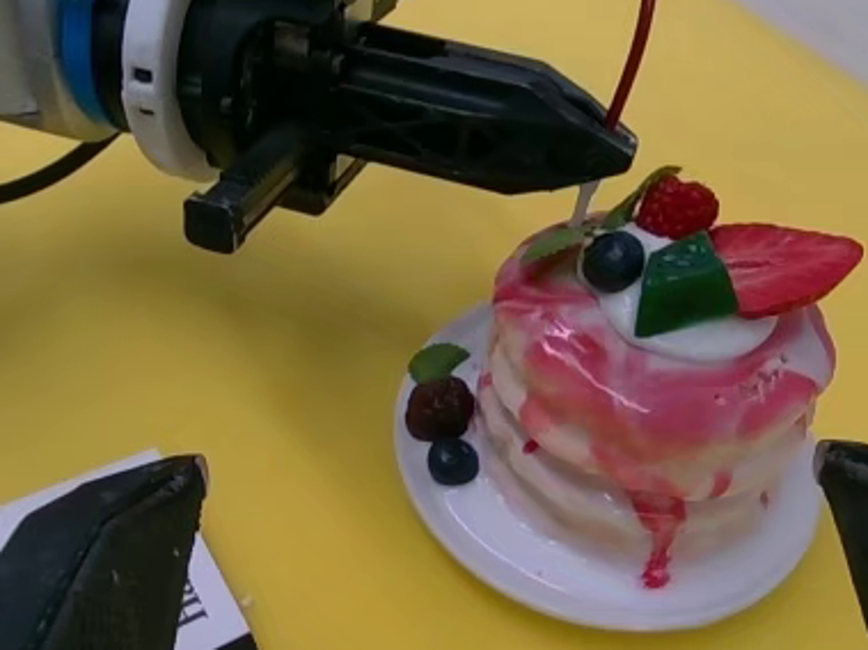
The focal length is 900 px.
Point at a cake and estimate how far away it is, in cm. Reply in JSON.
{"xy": [660, 362], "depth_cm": 19.9}
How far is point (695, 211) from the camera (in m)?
0.215
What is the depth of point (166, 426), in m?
0.260
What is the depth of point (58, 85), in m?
0.236
